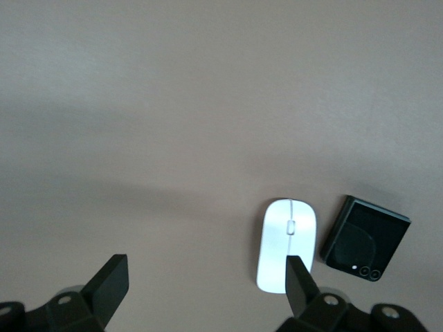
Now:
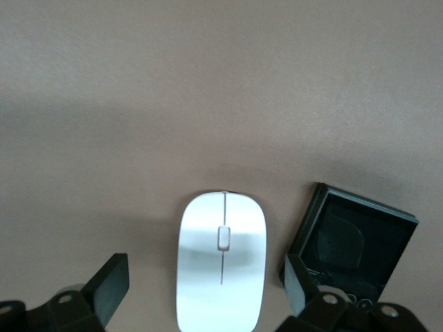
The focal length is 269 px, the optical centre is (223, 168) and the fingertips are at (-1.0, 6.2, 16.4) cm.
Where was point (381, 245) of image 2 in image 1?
[386, 236]
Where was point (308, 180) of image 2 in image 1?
[341, 192]
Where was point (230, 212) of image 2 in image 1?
[295, 211]
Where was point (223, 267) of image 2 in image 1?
[289, 245]
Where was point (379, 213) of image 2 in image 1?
[386, 215]
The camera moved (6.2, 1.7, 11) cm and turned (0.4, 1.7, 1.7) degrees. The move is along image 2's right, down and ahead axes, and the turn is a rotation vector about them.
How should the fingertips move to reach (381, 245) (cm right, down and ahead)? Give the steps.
In image 1: (386, 236)
Lens distortion: small
Without the rotation = (386, 236) rotated by (-0.4, -1.7, -1.7) degrees = (377, 232)
Parallax in y = 232 - 245 = -13 px
Pixels from centre = 232 - 168 = 64 px
Depth = (focal length * move down - pixels from centre * move ahead) / parallax = (269 * 1.7 - 64 * 11) / (-13) = (457.3 - 704) / (-13) = -246.7 / (-13) = 19.0 cm
Right of the camera = (x - centre x) * depth / focal length = (381 - 223) * 19.0 / 269 = 11.2 cm
Down from the camera = (y - centre y) * depth / focal length = (245 - 168) * 19.0 / 269 = 5.4 cm
From the fingertips = (right, down, depth) - fingertips = (11.2, 5.4, 19.0) - (-1.0, 6.2, 16.4) = (12.2, -0.8, 2.6) cm
Between the fingers? no
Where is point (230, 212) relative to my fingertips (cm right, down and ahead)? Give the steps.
In image 1: (295, 211)
Lens distortion: small
Without the rotation = (295, 211) rotated by (-0.4, -1.7, -1.7) degrees = (288, 211)
Parallax in x = 288 - 230 = 58 px
Pixels from centre = 288 - 223 = 65 px
Depth = (focal length * move right - pixels from centre * move ahead) / parallax = (269 * 6.2 - 65 * 11) / 58 = (1667.8 - 715) / 58 = 952.8 / 58 = 16.4 cm
Right of the camera = (x - centre x) * depth / focal length = (230 - 223) * 16.4 / 269 = 0.4 cm
Down from the camera = (y - centre y) * depth / focal length = (212 - 168) * 16.4 / 269 = 2.7 cm
From the fingertips = (right, down, depth) - fingertips = (0.4, 2.7, 16.4) - (-1.0, 6.2, 16.4) = (1.4, -3.5, 0.0) cm
Between the fingers? no
